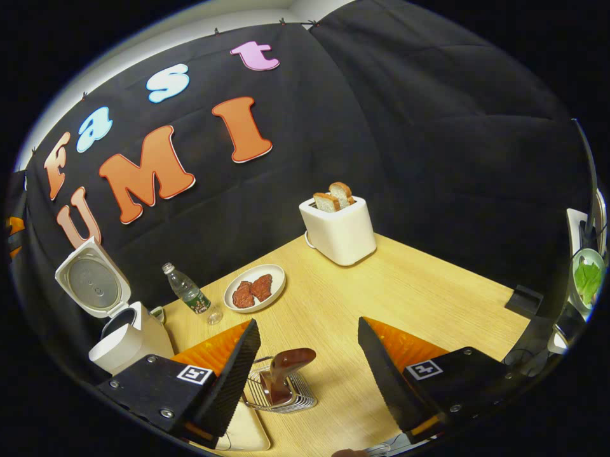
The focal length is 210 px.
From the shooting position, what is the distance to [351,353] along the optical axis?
0.260 m

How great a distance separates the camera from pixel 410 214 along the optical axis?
824 millimetres

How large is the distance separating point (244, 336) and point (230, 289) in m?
0.495

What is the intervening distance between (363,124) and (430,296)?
0.827 meters

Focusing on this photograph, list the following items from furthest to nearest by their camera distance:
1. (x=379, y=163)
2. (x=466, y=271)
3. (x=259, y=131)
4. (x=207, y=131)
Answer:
(x=379, y=163) > (x=259, y=131) > (x=207, y=131) > (x=466, y=271)

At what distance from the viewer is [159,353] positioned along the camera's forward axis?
26.9cm

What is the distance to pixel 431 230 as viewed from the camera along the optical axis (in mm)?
756

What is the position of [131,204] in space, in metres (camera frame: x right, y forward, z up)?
(-0.650, 0.547, 0.109)

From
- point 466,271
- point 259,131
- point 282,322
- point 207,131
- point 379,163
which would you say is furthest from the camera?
point 379,163

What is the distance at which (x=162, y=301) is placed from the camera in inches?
27.16

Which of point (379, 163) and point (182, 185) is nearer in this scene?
point (182, 185)

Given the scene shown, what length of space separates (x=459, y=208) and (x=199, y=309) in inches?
36.12

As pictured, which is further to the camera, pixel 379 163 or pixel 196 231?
pixel 379 163

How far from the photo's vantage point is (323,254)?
57.7cm

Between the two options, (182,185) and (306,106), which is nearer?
(182,185)

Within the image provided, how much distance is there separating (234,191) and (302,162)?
0.289m

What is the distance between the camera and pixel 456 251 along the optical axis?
67.2cm

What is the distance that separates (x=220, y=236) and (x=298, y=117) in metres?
0.610

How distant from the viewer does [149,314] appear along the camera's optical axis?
39.1 cm

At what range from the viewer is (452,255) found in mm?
696

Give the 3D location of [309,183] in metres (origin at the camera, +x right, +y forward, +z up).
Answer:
(0.019, 0.794, 0.206)

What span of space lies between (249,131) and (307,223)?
0.458 metres

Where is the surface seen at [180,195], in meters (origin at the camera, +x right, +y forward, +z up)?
(-0.448, 0.624, 0.139)
